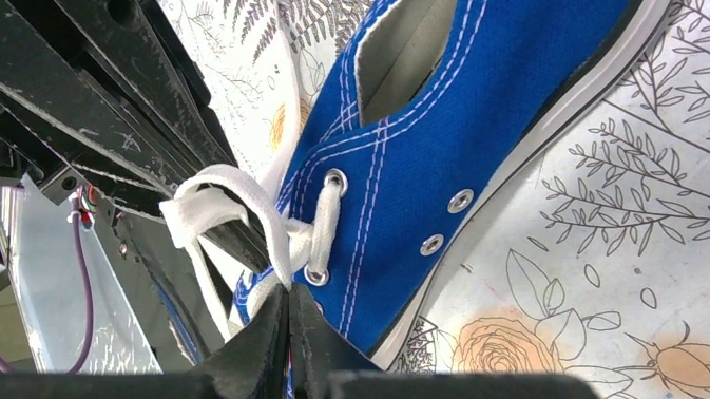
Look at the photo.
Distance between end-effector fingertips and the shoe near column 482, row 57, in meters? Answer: 0.087
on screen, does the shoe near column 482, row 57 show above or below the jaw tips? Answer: above
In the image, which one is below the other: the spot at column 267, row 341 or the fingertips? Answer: the spot at column 267, row 341
